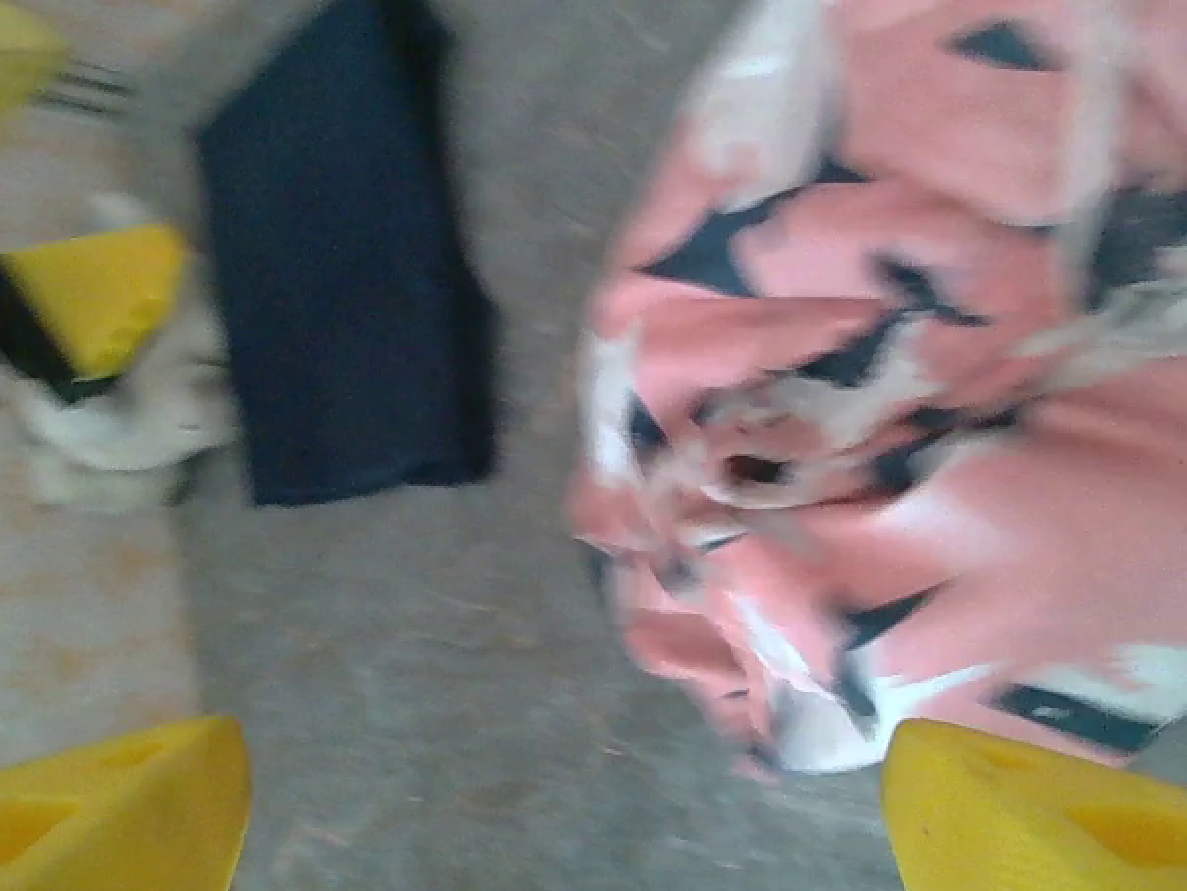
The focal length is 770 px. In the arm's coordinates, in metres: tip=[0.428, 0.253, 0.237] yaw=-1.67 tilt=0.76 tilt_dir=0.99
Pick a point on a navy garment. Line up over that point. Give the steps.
Navy garment: pixel (342, 276)
Where the gripper would land: (927, 540)
Gap right in the picture ≈ -0.310 m
Gap up in the picture ≈ 0.097 m
Picture right, in the arm's axes = (cos(yaw), sin(yaw)) = (cos(-1.67), sin(-1.67)) = (-0.099, -0.995)
Picture up, in the arm's axes = (-sin(yaw), cos(yaw)) = (0.995, -0.099)
Move = gap right · picture right + gap up · picture up = -0.310 · (-0.099, -0.995) + 0.097 · (0.995, -0.099) = (0.127, 0.299) m
New position = tip + move = (0.428, 0.253) + (0.127, 0.299) = (0.555, 0.552) m
Distance to move = √(0.127² + 0.299²) = 0.325 m
Already lined up (within 0.02 m)? 0.325 ≥ 0.02, so no
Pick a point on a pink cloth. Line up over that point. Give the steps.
Pink cloth: pixel (912, 355)
Where the gripper would land: (927, 540)
Gap right in the picture ≈ -0.014 m
Gap up in the picture ≈ 0.051 m
Picture right, in the arm's axes = (cos(yaw), sin(yaw)) = (cos(-1.67), sin(-1.67)) = (-0.099, -0.995)
Picture up, in the arm's axes = (-sin(yaw), cos(yaw)) = (0.995, -0.099)
Move = gap right · picture right + gap up · picture up = -0.014 · (-0.099, -0.995) + 0.051 · (0.995, -0.099) = (0.052, 0.009) m
New position = tip + move = (0.428, 0.253) + (0.052, 0.009) = (0.480, 0.262) m
Distance to move = √(0.052² + 0.009²) = 0.053 m
Already lined up (within 0.02 m)? 0.053 ≥ 0.02, so no
